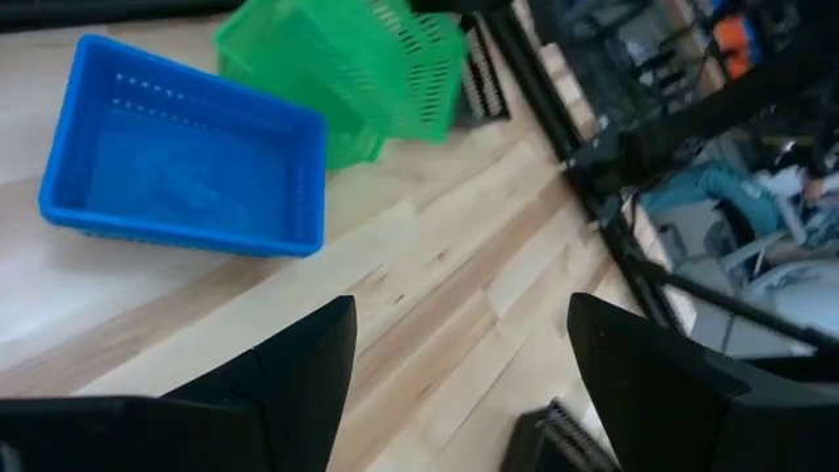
Would cropping away the right half of this picture keep the blue basket seen at <188, 164> in view?
yes

If the blue basket seen at <188, 164> were pushed to the left in the image, would it end up nearer the photo's centre?
no

